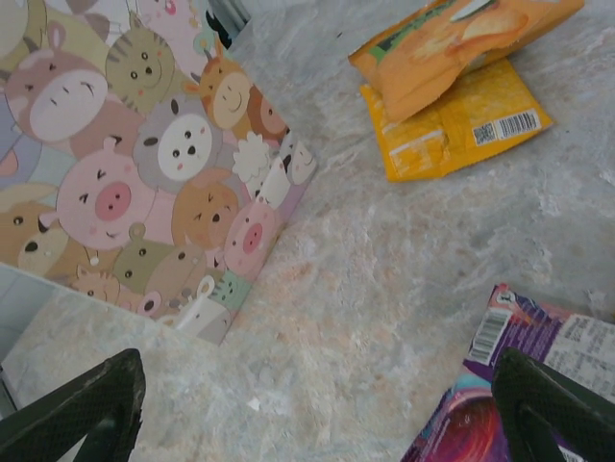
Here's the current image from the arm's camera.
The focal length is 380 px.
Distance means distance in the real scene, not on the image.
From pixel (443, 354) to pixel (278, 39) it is 54.6 cm.
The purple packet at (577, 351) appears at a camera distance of 18.7 cm.
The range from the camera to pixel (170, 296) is 29.0 cm.
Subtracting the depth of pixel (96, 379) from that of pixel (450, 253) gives 20.5 cm.
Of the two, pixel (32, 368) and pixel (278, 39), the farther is pixel (278, 39).
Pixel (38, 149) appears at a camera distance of 20.4 cm.
